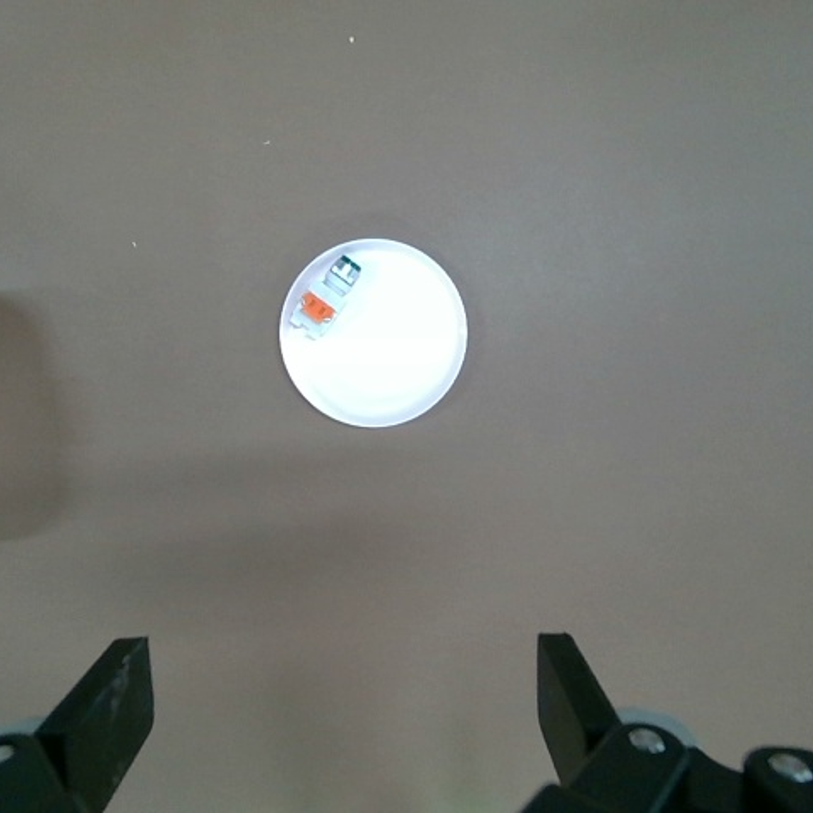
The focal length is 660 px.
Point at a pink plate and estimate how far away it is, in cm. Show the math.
Location: (402, 365)
Edge pixels: (278, 333), (466, 333)
Apparent span = 466 − 278 = 188 px
Real span ≈ 18.6 cm
Depth = focal length × real span / apparent span = 660 × 18.6 / 188 = 65.3 cm
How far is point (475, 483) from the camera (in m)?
0.676
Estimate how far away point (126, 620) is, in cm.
69.8
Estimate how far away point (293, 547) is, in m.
0.687
